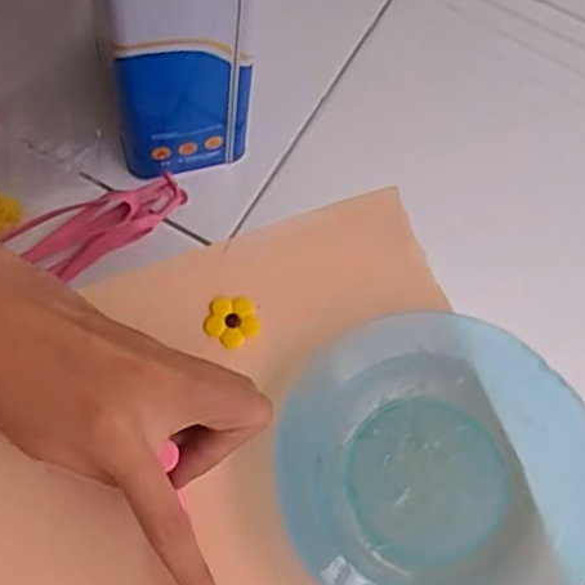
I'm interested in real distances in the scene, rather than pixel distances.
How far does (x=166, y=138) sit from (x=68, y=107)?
5.05 inches

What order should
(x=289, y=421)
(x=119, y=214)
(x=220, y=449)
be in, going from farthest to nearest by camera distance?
(x=119, y=214) > (x=289, y=421) > (x=220, y=449)

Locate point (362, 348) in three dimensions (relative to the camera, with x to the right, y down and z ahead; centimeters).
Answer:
(2.9, 2.4, 31.8)

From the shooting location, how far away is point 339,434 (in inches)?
12.25

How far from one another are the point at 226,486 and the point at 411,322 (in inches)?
4.10

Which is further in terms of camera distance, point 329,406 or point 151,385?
point 329,406

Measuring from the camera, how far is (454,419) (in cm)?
32.8

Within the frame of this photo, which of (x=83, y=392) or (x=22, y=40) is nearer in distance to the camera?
(x=83, y=392)

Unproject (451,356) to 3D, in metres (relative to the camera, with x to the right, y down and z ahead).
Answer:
(0.068, 0.028, 0.330)

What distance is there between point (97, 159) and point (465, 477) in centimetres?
42.0

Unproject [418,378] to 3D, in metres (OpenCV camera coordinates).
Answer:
(0.054, 0.037, 0.329)

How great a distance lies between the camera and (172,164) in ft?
2.030

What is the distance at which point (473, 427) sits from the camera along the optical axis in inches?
12.89

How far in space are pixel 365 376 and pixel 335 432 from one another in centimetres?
2.7

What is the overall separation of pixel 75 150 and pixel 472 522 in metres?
0.430

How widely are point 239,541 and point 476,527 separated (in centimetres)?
9.7

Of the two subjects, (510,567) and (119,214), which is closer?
(510,567)

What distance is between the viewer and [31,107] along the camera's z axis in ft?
2.126

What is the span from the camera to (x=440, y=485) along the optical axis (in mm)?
318

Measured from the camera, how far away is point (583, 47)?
2.506 feet

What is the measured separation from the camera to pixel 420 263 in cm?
36.5

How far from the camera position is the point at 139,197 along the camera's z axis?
593 millimetres

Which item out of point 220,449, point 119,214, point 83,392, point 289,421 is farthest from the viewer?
point 119,214
